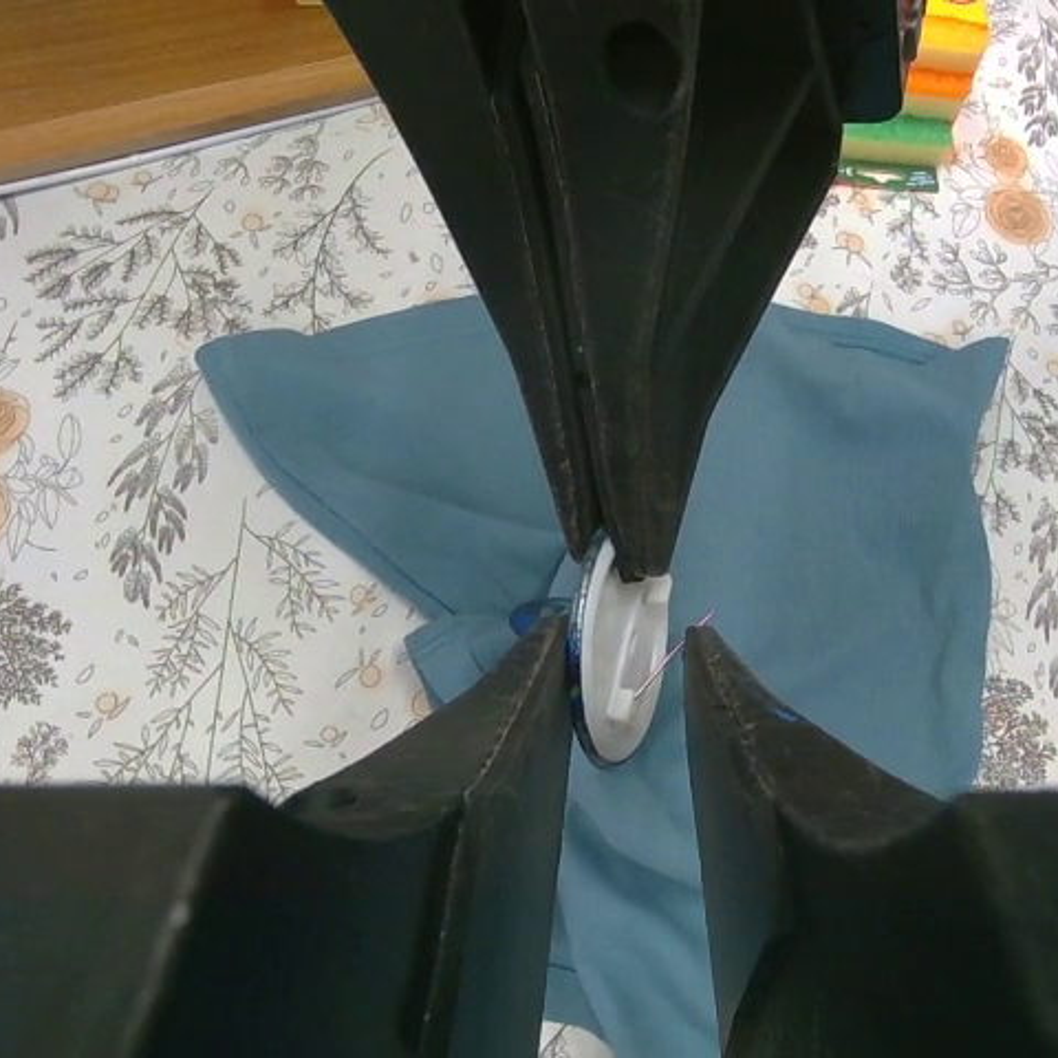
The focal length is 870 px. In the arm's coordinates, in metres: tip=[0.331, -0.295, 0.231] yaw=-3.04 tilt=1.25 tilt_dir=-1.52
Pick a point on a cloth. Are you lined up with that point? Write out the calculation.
Cloth: pixel (832, 541)
Spot straight below the gripper: (627, 641)
Error right in the image: about 0.121 m
Error up in the image: about 0.102 m
Image right, in the arm's axes = (cos(yaw), sin(yaw)) = (cos(-3.04), sin(-3.04)) = (-0.995, -0.101)
Image up, in the arm's axes = (-sin(yaw), cos(yaw)) = (0.101, -0.995)
Move = error right * image right + error up * image up = 0.121 * (-0.995, -0.101) + 0.102 * (0.101, -0.995) = (-0.110, -0.114) m
New position = tip + move = (0.331, -0.295) + (-0.110, -0.114) = (0.221, -0.409) m
Length of the move = sqrt((-0.110)^2 + (-0.114)^2) = 0.158 m
Lined up (within 0.02 m)? 0.158 >= 0.02, so no
